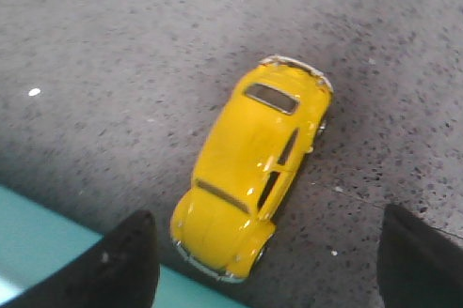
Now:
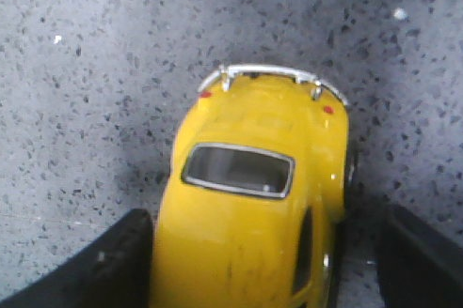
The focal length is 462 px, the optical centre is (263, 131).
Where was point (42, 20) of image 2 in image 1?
[181, 2]
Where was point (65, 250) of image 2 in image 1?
[136, 133]
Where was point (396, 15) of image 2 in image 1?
[370, 61]
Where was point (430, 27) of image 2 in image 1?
[383, 72]
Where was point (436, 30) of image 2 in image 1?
[385, 74]
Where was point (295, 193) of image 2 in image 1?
[295, 116]
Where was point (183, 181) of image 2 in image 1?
[244, 93]
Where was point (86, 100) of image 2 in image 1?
[188, 53]
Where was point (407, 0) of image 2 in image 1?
[377, 56]
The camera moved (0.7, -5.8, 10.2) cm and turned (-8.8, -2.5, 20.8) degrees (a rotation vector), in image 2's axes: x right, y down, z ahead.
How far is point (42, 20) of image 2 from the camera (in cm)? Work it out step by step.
Same point in image 1: (181, 2)
Lens distortion: small
Corrected for the turn = (181, 2) rotated by (8.8, 2.5, -20.8) degrees = (143, -39)
Parallax in x = 143 - 42 = 101 px
Pixels from centre = 143 - 263 = -120 px
Depth = (focal length * move right - pixels from centre * move ahead) / parallax = (462 * 0.7 - (-120) * 10.2) / 101 = (323.4 - (-1224)) / 101 = 1547.4 / 101 = 15.3 cm
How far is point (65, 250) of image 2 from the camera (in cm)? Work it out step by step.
Same point in image 1: (136, 133)
Lens distortion: small
Corrected for the turn = (136, 133) rotated by (8.8, 2.5, -20.8) degrees = (153, 105)
Parallax in y = 105 - 250 = -145 px
Pixels from centre = 105 - 131 = -26 px
Depth = (focal length * move down - pixels from centre * move ahead) / parallax = (462 * (-5.8) - (-26) * 10.2) / (-145) = (-2679.6 - (-265.2)) / (-145) = -2414.4 / (-145) = 16.7 cm
